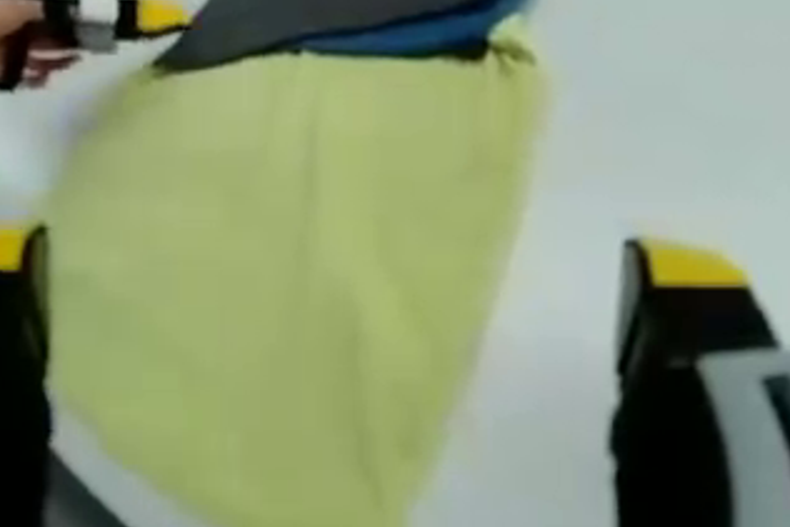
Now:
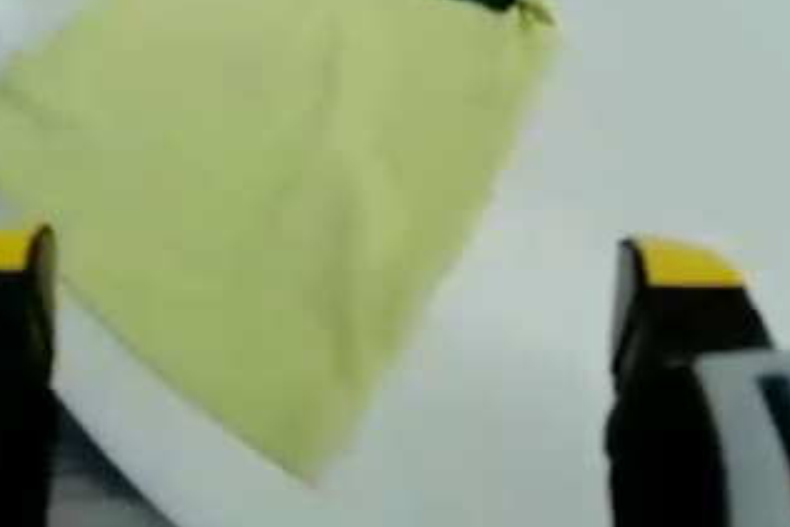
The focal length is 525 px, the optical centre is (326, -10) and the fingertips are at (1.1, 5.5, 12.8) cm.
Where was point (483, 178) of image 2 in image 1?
[493, 254]
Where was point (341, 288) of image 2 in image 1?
[358, 405]
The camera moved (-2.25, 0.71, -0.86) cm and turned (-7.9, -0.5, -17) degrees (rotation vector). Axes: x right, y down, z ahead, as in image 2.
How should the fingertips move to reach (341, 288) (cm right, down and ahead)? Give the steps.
Same point in image 1: (358, 405)
Lens distortion: too large to triangulate
Depth by eye ≈ 17.0 cm
Right of the camera ≈ 0.5 cm
Down from the camera ≈ 10.9 cm
Offset = (right, down, depth) − fingertips = (0.5, 10.9, 17.0) − (1.1, 5.5, 12.8) = (-0.6, 5.4, 4.2) cm
Between the fingers? no
